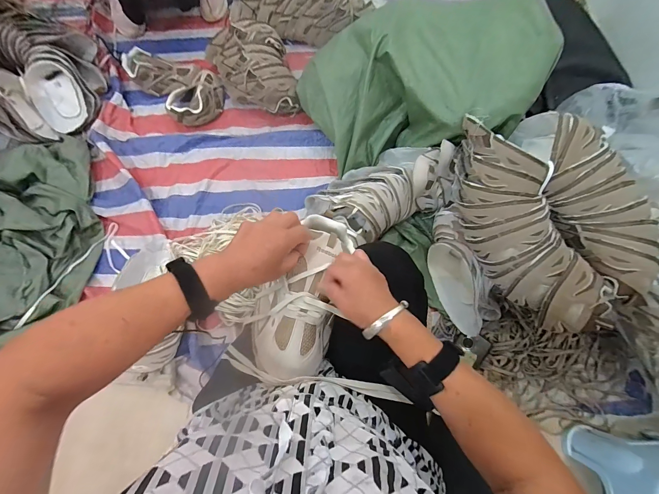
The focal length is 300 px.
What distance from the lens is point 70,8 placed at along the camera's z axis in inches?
48.55

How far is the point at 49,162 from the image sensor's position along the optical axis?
914 mm

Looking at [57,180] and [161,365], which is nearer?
[161,365]

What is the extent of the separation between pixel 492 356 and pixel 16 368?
860 mm

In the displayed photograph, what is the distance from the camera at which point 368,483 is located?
0.741 feet

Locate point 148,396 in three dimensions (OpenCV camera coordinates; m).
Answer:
(-0.464, 0.383, 0.759)

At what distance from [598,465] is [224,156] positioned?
4.184ft

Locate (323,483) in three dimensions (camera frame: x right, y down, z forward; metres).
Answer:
(-0.005, 0.171, 0.215)

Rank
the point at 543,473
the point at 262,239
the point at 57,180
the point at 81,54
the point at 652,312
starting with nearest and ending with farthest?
the point at 543,473
the point at 262,239
the point at 652,312
the point at 57,180
the point at 81,54

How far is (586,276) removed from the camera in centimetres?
53.2

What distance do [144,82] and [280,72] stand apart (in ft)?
1.625

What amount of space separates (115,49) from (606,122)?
174.1 centimetres

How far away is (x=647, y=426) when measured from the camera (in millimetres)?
730

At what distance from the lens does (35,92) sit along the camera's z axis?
1.000m

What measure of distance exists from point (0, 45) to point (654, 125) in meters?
2.106

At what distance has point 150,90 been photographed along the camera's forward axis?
41.20 inches

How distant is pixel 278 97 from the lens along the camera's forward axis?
0.924 m

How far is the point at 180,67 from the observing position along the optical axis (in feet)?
3.463

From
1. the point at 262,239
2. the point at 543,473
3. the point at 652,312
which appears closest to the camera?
the point at 543,473

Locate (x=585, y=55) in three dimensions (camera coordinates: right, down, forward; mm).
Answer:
(886, -663, 1025)

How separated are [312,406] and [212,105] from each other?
101.1 cm

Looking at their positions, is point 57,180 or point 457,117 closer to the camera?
point 457,117

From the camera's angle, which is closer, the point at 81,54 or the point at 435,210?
the point at 435,210
